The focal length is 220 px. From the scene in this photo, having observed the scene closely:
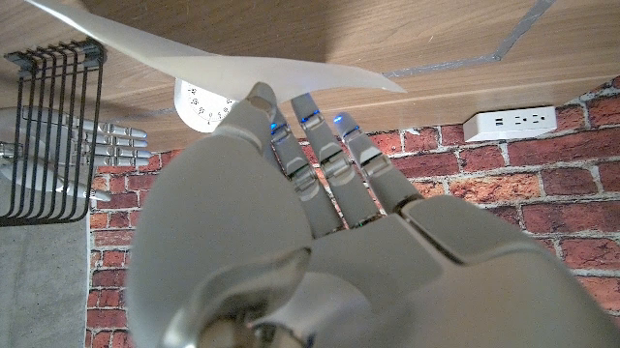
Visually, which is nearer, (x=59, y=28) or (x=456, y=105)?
(x=59, y=28)

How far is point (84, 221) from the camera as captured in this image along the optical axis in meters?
0.826

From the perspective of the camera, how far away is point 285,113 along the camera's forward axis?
0.478 metres

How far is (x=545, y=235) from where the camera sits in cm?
48.2

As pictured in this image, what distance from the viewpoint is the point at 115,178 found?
84.8 cm

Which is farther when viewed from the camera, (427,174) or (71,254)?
(71,254)

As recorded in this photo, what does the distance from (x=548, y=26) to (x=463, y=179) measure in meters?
0.351

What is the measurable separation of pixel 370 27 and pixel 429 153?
413 mm

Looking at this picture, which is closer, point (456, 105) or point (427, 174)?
point (456, 105)

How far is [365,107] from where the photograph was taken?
1.483 feet

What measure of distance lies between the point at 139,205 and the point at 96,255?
244 millimetres

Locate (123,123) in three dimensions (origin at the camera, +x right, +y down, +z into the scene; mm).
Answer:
(-443, -127, 523)

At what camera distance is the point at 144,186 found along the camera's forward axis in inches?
32.77

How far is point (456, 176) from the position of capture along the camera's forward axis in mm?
542

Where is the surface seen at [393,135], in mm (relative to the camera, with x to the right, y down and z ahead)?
(242, -110, 585)

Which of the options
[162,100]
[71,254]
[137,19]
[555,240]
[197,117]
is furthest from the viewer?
[71,254]

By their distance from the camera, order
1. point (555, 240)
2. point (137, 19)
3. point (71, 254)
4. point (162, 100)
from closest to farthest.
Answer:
point (137, 19) < point (162, 100) < point (555, 240) < point (71, 254)

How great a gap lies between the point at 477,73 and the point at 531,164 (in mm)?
330

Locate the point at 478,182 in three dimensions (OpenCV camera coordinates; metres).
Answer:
(0.427, 0.006, 0.529)

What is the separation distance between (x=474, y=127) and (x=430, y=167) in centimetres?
12.2

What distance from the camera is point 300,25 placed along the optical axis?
0.247 meters

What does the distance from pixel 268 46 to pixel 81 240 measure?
1.033 m

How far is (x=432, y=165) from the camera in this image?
0.558m
